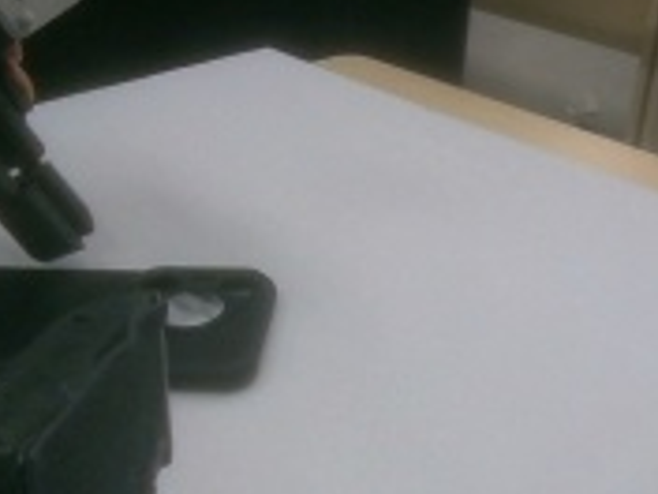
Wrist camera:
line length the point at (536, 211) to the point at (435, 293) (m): 0.11
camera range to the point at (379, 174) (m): 0.50
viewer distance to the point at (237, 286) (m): 0.37
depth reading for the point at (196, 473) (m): 0.29
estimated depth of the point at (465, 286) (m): 0.39
